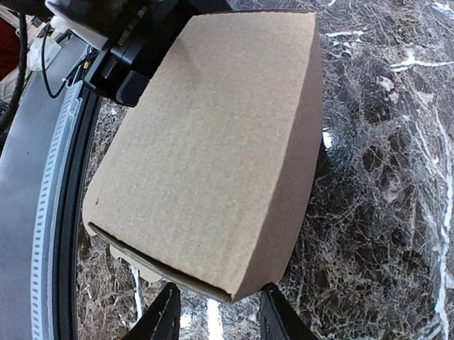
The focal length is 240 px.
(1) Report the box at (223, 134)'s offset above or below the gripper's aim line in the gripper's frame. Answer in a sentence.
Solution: The gripper's vertical error to the box at (223, 134), expressed in its own frame, is 6.4 cm up.
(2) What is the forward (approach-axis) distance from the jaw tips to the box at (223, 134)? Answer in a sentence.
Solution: The remaining forward travel before the fingers are even with the box at (223, 134) is 1.4 cm.
